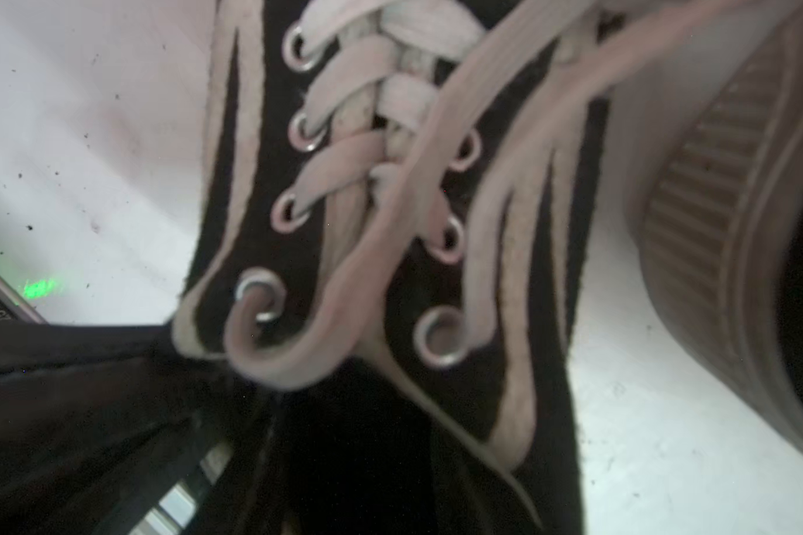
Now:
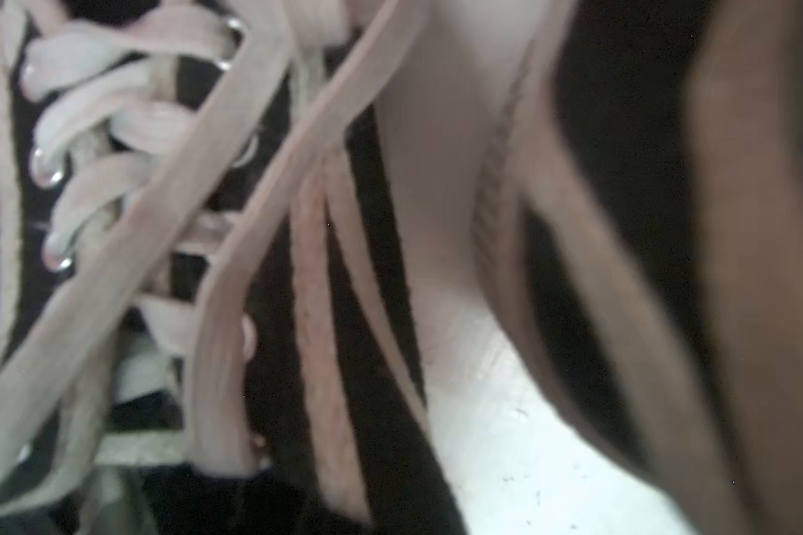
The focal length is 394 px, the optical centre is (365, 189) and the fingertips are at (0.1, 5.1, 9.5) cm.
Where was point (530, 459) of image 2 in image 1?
[612, 428]
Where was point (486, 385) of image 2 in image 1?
[582, 352]
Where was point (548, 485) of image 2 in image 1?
[623, 455]
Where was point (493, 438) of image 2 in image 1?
[583, 402]
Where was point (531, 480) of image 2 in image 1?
[607, 446]
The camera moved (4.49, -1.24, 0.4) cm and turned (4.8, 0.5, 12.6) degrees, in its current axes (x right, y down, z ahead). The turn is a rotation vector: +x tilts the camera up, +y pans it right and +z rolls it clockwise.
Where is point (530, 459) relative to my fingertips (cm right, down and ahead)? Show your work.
Same point in image 1: (612, 428)
Lens distortion: small
Without the rotation = (612, 428) rotated by (-4.8, -0.5, -12.6) degrees = (671, 410)
Shift in x = 671 - 530 = 141 px
Pixels from centre = 671 - 365 = 306 px
Depth = (focal length * move right - pixels from centre * move ahead) / shift = (394 * 4.49 - 306 * 0.4) / 141 = (1769.06 - 122.4) / 141 = 1646.66 / 141 = 11.7 cm
Right of the camera ≈ 4.9 cm
Down from the camera ≈ 7.5 cm
Offset = (right, down, depth) - fingertips = (4.9, 7.5, 11.7) - (0.1, 5.1, 9.5) = (4.8, 2.4, 2.2) cm
Between the fingers? no
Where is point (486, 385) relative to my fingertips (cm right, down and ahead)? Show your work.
Same point in image 1: (582, 352)
Lens distortion: small
Without the rotation = (582, 352) rotated by (-4.8, -0.5, -12.6) degrees = (620, 337)
Shift in x = 620 - 486 = 134 px
Pixels from centre = 620 - 365 = 255 px
Depth = (focal length * move right - pixels from centre * move ahead) / shift = (394 * 4.49 - 255 * 0.4) / 134 = (1769.06 - 102) / 134 = 1667.06 / 134 = 12.4 cm
Right of the camera ≈ 3.9 cm
Down from the camera ≈ 5.8 cm
Offset = (right, down, depth) - fingertips = (3.9, 5.8, 12.4) - (0.1, 5.1, 9.5) = (3.8, 0.7, 2.9) cm
Between the fingers? no
